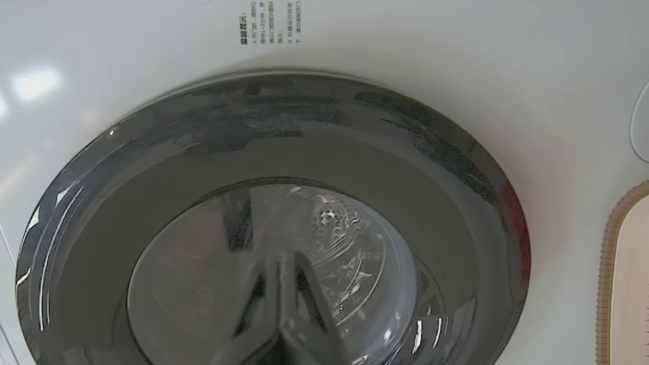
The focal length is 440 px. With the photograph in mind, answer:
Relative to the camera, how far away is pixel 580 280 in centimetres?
48.6

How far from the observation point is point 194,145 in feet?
1.076

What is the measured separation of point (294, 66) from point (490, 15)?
158 millimetres

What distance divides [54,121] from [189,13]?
0.449 feet

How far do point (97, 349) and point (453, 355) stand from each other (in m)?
0.368

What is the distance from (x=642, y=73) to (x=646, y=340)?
259 mm

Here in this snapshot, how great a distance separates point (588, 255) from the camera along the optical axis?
475 millimetres

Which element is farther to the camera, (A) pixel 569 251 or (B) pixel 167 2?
(A) pixel 569 251

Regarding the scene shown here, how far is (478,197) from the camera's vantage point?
1.290 feet

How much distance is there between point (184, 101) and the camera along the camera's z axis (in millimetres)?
310

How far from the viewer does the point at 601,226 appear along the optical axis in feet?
1.531

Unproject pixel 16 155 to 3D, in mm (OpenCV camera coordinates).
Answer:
(-253, -24, 337)

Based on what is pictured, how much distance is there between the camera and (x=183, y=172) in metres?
0.339

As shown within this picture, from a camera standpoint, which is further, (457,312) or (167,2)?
(457,312)

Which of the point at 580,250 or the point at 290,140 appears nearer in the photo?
the point at 290,140

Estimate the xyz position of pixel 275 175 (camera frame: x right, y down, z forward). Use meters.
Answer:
(-0.041, -0.005, 0.361)

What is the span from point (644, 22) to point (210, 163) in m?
0.374

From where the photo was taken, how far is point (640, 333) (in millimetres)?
448

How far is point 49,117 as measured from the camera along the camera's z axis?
331 millimetres

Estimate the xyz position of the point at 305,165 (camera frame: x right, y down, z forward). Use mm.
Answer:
(-16, -14, 358)

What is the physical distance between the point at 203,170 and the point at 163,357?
0.243m
